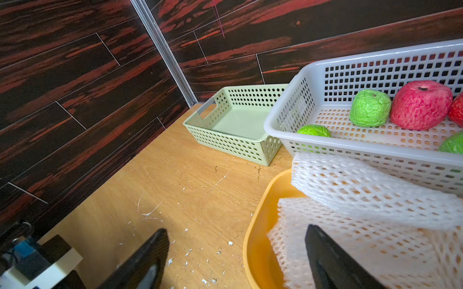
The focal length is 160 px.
in the photo, does the red apple at (422, 102) have to go down or up to get to the yellow tray at (264, 273)?
Answer: down
Which lateral direction decreases the gripper's distance from the white basket at (316, 99)?
Answer: right
If the robot picked up the red apple at (422, 102), would it need to carry it left or right to reach the white basket at (316, 99)?
Answer: left
With respect to the white basket at (316, 99), where is the yellow tray at (264, 273) in depth from the camera: closer or farther?
Answer: closer
If the yellow tray at (264, 273) were moved to the right, would it end up farther from the gripper? Reply YES or NO.
Answer: YES
Given the white basket at (316, 99), is the yellow tray at (264, 273) down or up from it in the picture?
Answer: down
quick depth q: does the red apple at (422, 102) need to go farther from the cam or closer to the cam to get to the white basket at (316, 99)?
Answer: farther
